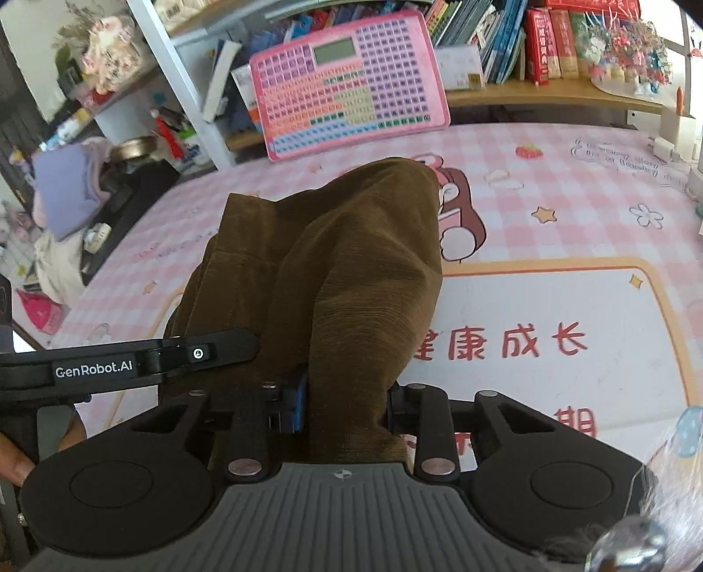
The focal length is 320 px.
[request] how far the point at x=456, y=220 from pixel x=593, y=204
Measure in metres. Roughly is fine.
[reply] A straight line from the point at x=456, y=220 to pixel x=593, y=204 would be 0.15 metres long.
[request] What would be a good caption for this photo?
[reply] A gripper holds a folded brown garment over a desk with a pink checked cover.
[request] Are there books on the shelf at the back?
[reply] Yes, there are several.
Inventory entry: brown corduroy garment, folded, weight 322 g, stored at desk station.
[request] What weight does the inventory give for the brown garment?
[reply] 322 g
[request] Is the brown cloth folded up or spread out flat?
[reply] Folded up
